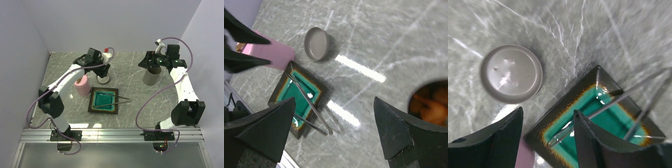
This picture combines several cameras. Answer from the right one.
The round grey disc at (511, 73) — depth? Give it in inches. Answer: 12.5 in.
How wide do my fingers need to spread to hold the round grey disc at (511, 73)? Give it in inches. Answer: 4.4 in.
